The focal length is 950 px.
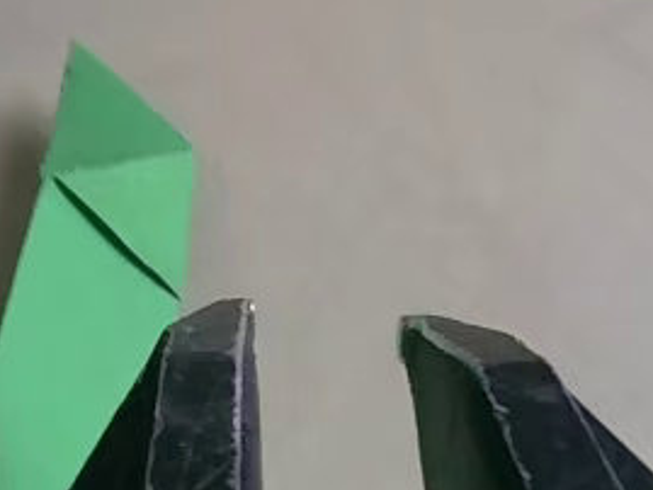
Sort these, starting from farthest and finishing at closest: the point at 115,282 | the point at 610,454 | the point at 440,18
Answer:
the point at 440,18
the point at 115,282
the point at 610,454

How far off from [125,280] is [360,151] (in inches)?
3.01

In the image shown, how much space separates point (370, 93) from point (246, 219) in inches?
2.07

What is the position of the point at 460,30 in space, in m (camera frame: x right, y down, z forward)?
(0.037, -0.060, 0.265)

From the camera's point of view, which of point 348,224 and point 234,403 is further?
point 348,224

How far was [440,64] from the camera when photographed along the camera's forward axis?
0.255 metres

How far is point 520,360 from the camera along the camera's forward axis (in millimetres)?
83

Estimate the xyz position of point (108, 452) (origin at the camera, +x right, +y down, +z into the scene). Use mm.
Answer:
(-16, 15, 70)

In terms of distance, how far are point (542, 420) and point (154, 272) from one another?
0.123m

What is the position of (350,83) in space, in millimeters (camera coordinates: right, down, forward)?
(6, -42, 248)

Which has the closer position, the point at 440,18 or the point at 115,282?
the point at 115,282

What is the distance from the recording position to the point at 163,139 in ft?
0.687

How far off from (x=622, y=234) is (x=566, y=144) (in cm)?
2.9

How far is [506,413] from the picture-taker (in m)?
0.075

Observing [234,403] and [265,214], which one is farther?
[265,214]

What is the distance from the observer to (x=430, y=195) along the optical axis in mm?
228

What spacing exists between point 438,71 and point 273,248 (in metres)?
0.074

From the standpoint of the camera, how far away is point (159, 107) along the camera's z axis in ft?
0.778

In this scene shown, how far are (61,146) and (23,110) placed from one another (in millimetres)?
56

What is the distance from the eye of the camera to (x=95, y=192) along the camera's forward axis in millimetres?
187

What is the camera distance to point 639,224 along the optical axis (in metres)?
0.227

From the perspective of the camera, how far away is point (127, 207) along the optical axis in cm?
19.1

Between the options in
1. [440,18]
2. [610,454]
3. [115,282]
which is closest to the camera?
[610,454]
